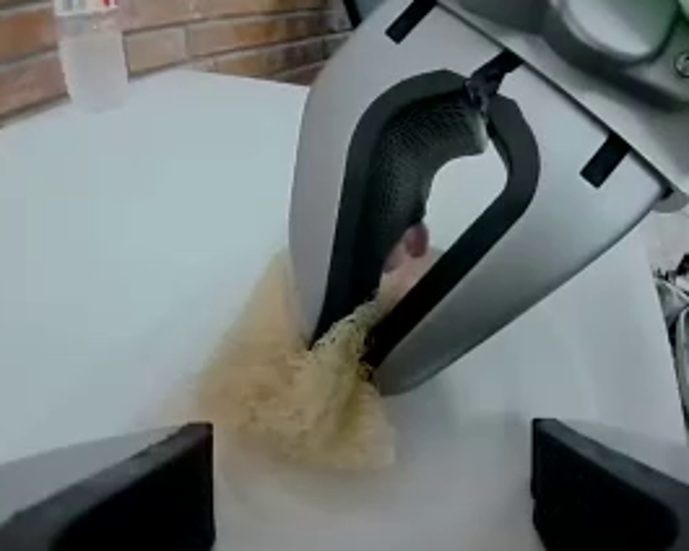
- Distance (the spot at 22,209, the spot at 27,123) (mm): 215
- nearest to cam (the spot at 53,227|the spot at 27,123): spot at 53,227
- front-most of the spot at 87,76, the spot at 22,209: spot at 22,209
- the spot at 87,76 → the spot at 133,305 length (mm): 328
